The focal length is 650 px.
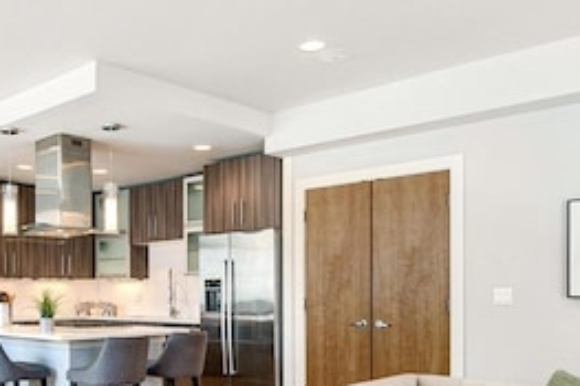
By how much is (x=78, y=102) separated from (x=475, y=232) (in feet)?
9.70

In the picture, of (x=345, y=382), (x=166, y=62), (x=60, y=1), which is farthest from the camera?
(x=345, y=382)

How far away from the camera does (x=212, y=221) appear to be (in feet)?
21.2

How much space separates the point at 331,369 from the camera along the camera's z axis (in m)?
5.50

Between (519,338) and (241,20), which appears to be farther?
(519,338)

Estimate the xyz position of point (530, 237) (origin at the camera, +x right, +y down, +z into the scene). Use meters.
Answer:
(1.57, 0.34, 4.78)

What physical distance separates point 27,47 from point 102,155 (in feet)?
8.17

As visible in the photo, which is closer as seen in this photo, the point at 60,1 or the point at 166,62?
the point at 60,1

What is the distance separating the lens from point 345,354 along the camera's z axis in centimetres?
544

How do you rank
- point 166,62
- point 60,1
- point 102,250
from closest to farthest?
point 60,1
point 166,62
point 102,250

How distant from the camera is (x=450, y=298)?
4.99 metres

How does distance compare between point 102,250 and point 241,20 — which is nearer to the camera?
point 241,20

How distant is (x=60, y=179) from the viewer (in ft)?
17.4

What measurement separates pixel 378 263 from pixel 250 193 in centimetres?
147

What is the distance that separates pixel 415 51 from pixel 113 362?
2817 mm

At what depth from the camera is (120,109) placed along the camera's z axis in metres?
4.76

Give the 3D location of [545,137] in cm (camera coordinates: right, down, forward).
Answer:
(163, -32, 479)

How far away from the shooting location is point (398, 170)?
5.39 metres

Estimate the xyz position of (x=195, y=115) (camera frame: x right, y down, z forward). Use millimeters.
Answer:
(-750, -572, 5064)

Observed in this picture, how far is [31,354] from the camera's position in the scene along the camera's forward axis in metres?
4.86

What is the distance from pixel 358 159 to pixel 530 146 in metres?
1.29

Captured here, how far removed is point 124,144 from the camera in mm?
5820

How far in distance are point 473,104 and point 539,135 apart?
47cm
